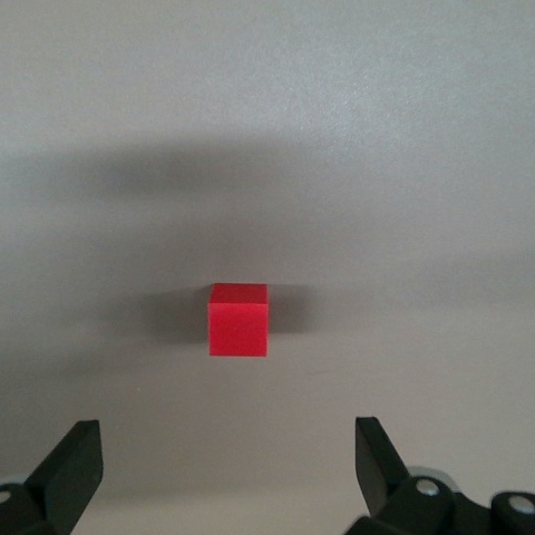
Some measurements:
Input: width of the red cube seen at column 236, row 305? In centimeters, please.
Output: 3.5 cm
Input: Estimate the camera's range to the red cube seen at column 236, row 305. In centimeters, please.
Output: 25.5 cm
